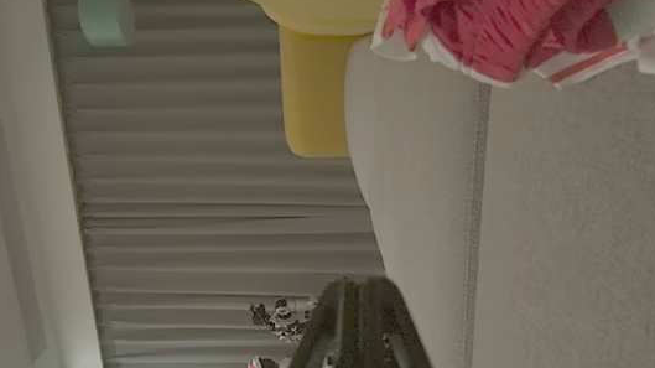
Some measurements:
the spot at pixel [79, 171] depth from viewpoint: 404.7 centimetres
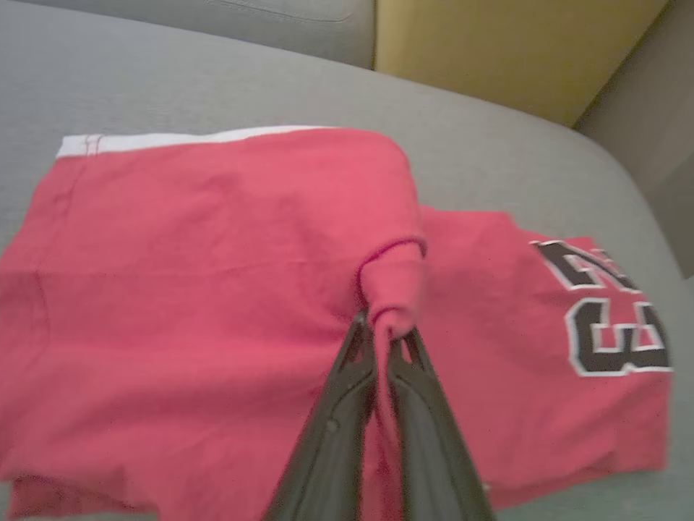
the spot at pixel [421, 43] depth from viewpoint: 45.0 centimetres
